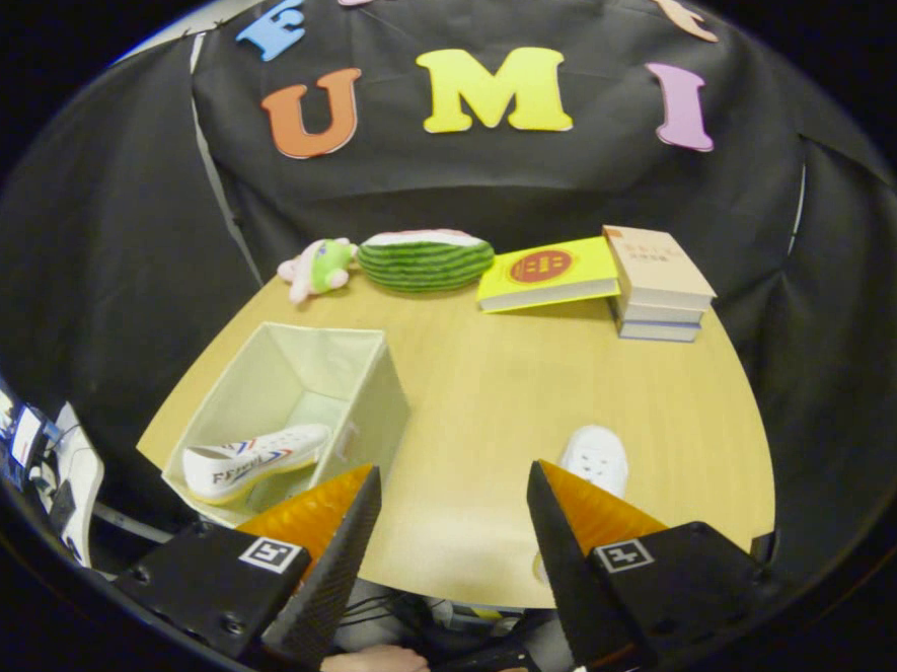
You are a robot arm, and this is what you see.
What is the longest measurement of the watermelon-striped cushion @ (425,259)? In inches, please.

About 11.4 inches

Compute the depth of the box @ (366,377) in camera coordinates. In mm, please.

About 330 millimeters

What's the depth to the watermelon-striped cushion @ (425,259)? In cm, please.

About 62.7 centimeters

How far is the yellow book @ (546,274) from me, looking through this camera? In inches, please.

About 23.6 inches

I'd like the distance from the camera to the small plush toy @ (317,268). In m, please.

About 0.696 meters

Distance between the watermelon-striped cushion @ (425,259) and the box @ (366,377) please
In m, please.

About 0.379 meters

